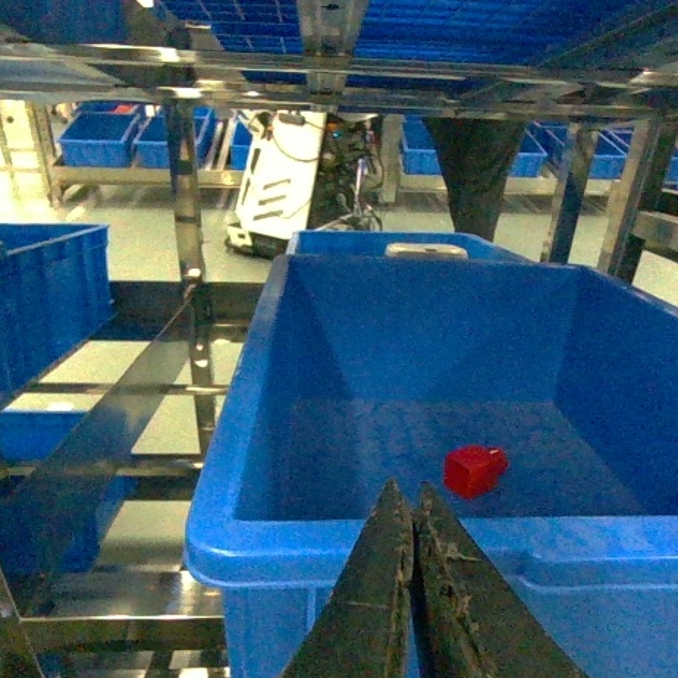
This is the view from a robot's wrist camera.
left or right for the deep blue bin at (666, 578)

right

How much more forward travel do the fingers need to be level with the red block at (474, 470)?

31.9 cm

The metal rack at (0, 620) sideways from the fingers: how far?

23.6 cm left

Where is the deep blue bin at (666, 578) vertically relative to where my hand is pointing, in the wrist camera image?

9.0 cm down

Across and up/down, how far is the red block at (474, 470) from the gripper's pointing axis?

9.4 cm right; 26.0 cm down

